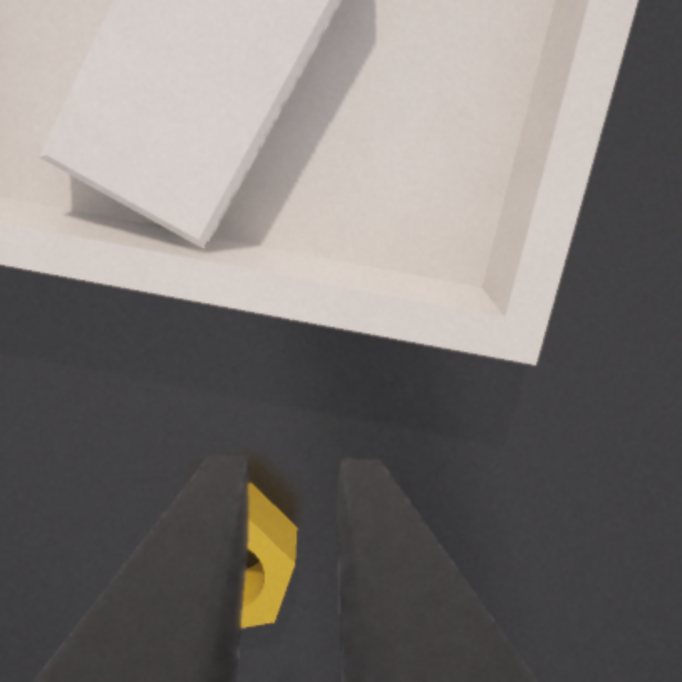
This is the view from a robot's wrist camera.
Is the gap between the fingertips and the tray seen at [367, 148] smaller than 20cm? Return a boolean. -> True
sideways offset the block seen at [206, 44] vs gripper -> 1.5cm to the left
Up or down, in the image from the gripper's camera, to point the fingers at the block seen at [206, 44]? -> Up
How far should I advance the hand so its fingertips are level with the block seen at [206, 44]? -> 5.9cm
